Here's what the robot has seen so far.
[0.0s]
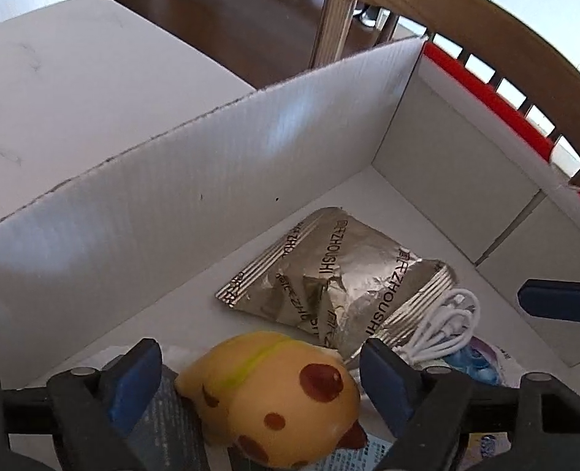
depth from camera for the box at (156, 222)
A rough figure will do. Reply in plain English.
Seen from the camera, the box at (156, 222) lies at a depth of 181 millimeters.
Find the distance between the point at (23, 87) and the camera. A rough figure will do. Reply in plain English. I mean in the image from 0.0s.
The distance from the camera to the point at (23, 87) is 303 millimeters.
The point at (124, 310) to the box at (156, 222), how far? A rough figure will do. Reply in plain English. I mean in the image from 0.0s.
Measured in 3D, the distance from the point at (124, 310) to the box at (156, 222) is 58 millimeters.
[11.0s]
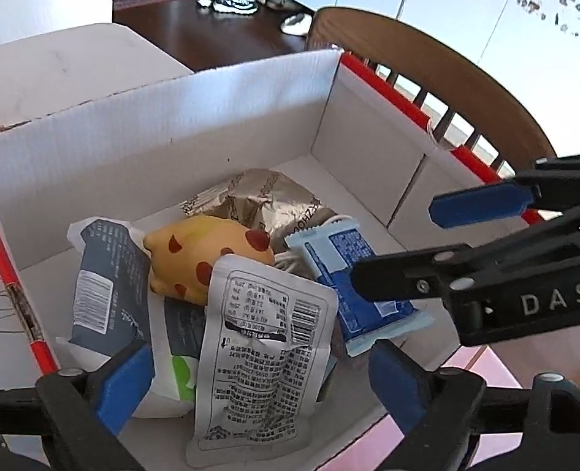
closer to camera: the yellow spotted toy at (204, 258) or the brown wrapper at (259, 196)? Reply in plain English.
Of the yellow spotted toy at (204, 258) and the brown wrapper at (259, 196), the lower depth value goes to the yellow spotted toy.
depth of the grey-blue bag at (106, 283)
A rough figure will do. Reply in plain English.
The distance from the camera to the grey-blue bag at (106, 283) comes out to 212 millimeters.
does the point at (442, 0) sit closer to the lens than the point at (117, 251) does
no
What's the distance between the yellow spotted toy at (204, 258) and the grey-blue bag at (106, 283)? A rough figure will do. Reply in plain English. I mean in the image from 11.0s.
The 3D distance between the yellow spotted toy at (204, 258) and the grey-blue bag at (106, 283) comes to 51 millimeters.
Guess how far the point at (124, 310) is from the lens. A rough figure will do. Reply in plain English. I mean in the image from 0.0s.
The distance from the camera to the point at (124, 310) comes out to 212 millimeters.
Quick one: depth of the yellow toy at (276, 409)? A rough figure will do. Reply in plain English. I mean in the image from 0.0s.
The depth of the yellow toy at (276, 409) is 136 millimeters.
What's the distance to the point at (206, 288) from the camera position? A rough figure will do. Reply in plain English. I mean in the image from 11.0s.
The point at (206, 288) lies at roughly 230 millimeters from the camera.
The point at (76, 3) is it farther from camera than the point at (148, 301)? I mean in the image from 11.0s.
yes
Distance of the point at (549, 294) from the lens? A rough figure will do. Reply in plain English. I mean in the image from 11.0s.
Along the camera's viewing axis, the point at (549, 294) is 110 millimeters out.
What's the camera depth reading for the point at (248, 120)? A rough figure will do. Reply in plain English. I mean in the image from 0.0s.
The range from the camera to the point at (248, 120) is 179 millimeters.
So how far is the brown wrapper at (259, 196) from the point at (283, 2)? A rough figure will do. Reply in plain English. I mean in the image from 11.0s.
The straight-line distance between the brown wrapper at (259, 196) and the point at (283, 2) is 2392 millimeters.
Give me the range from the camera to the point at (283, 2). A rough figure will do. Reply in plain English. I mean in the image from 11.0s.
Relative to the camera, the point at (283, 2) sits at a depth of 2326 millimeters.
